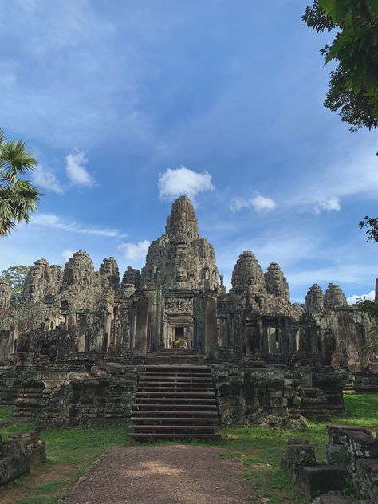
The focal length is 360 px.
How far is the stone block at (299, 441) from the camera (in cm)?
617.4
